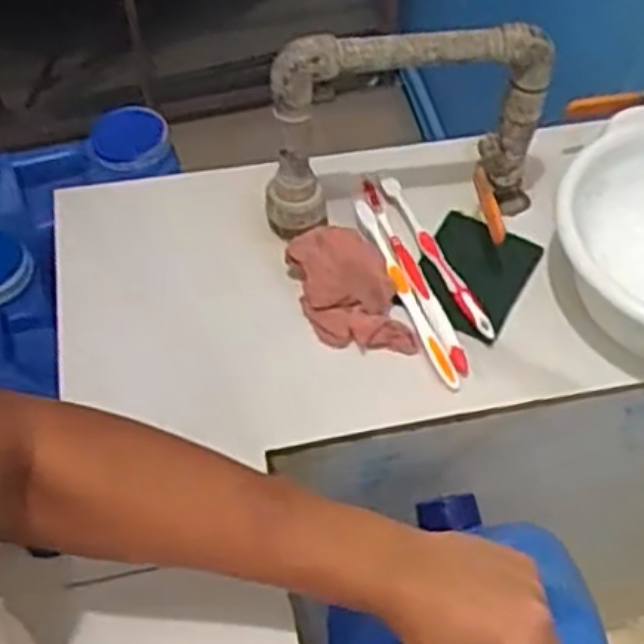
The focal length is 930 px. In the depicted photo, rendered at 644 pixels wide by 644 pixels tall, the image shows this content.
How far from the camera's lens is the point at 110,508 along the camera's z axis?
44.8 cm

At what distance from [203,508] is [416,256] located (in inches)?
12.45

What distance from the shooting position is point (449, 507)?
57.2cm

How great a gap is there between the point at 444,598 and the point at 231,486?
0.399 feet

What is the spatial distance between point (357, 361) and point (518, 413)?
0.460 feet

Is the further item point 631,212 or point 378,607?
point 631,212

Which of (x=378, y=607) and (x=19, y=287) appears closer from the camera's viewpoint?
(x=378, y=607)

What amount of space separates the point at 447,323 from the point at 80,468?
0.314 m

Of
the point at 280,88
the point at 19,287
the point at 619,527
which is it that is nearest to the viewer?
the point at 280,88

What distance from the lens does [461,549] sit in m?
0.496

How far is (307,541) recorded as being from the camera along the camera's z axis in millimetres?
470

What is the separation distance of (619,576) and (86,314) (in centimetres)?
55.7

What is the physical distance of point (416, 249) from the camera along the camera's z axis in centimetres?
70.9

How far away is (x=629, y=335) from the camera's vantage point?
660mm

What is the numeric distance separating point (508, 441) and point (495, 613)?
212mm

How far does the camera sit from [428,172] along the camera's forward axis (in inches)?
30.59

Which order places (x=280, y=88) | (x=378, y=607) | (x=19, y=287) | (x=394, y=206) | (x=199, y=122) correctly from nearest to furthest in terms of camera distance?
1. (x=378, y=607)
2. (x=280, y=88)
3. (x=394, y=206)
4. (x=19, y=287)
5. (x=199, y=122)

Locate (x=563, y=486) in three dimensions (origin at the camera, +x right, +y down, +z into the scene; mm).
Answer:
(203, 138, 772)

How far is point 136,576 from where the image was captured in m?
0.565

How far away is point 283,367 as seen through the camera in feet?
2.394

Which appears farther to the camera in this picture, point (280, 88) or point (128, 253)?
point (128, 253)

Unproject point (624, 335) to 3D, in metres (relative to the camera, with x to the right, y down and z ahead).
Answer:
(0.219, 0.010, 0.663)

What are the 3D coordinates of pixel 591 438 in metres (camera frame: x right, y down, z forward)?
(0.209, 0.091, 0.712)
